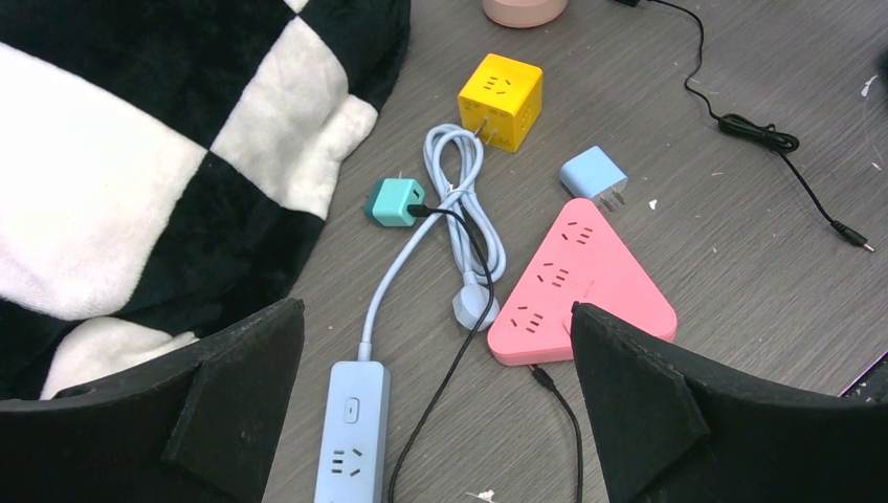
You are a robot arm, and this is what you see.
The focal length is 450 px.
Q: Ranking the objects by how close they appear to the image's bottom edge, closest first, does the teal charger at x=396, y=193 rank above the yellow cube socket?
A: yes
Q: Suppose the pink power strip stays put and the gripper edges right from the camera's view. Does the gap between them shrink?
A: yes
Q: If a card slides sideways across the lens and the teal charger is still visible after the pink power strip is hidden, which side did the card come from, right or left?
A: right
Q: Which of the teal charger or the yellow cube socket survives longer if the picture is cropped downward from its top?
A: the teal charger
